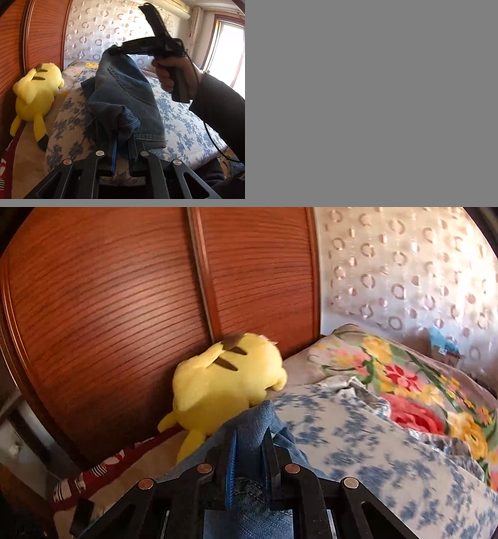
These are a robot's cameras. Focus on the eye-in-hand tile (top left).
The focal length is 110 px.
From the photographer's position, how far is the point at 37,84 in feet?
1.331

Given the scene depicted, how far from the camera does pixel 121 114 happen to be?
0.119 metres

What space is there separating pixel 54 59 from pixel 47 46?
22.0 cm

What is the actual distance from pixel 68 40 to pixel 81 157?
2.140 metres

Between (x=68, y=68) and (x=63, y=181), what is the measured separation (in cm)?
121.0

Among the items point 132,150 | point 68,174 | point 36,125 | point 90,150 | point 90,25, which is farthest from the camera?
point 90,25

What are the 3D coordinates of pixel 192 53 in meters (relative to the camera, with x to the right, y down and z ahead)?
(1.512, -1.040, 1.808)

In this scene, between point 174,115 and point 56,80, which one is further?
point 56,80

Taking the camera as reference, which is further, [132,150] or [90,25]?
[90,25]

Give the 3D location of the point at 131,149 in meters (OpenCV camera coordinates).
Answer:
(0.008, 0.045, 0.089)

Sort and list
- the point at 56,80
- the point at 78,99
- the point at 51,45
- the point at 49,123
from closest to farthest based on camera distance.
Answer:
the point at 78,99
the point at 49,123
the point at 56,80
the point at 51,45

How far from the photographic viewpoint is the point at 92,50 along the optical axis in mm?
1859

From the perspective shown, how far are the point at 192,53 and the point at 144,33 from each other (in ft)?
3.664

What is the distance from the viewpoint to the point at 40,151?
296 mm

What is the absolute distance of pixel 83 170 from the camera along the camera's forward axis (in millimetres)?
56

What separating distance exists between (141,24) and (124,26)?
0.332 meters

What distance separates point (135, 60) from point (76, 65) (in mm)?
1336

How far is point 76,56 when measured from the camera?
1.843 meters

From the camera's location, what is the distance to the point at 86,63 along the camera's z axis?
125.0 centimetres

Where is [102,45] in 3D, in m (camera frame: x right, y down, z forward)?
(-0.382, -1.036, 1.847)

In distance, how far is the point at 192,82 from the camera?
17.2 cm

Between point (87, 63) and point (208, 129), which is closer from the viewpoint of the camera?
point (208, 129)

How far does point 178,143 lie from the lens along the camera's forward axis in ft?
0.705
